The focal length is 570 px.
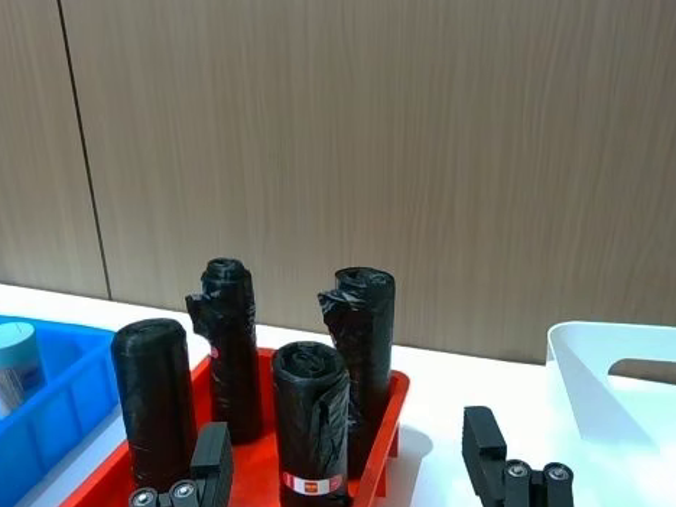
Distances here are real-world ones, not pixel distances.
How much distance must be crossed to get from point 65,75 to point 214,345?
413 millimetres

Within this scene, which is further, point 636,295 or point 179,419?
point 636,295

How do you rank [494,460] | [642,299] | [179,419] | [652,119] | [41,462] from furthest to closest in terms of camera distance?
[642,299] → [652,119] → [41,462] → [179,419] → [494,460]

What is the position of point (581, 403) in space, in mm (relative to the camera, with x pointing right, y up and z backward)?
(202, -125, -471)

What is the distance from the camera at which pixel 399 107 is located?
0.560m

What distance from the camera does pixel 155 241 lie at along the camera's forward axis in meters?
0.708

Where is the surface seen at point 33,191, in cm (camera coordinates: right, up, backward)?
(-39.8, 8.1, -73.7)

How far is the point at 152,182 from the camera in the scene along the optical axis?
2.226ft

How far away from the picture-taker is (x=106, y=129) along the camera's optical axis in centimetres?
67.2

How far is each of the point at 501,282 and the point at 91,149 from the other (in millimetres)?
505

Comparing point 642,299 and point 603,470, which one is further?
point 642,299

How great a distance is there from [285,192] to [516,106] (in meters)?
0.256

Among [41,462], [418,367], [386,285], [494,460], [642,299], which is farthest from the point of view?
[418,367]

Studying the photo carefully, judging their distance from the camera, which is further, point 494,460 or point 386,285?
point 386,285

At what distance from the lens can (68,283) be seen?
0.777 metres

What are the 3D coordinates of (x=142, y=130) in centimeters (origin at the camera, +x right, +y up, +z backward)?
(-22.7, 14.3, -65.8)

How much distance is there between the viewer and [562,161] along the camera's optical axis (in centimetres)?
53.0

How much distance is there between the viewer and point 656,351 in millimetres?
444

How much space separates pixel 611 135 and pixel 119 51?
0.520 meters

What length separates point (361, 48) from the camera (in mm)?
551

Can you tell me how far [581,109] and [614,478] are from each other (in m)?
0.315

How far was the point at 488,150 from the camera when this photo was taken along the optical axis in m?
0.548

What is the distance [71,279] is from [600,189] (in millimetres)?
661
